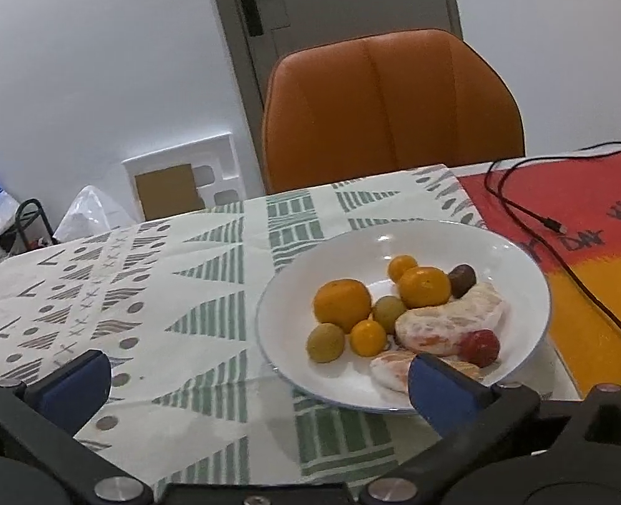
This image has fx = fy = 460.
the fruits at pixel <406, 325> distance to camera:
12 inches.
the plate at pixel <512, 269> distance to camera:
13 inches.
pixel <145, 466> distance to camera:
11 inches.
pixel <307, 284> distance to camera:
15 inches.
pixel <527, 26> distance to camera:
43 inches.
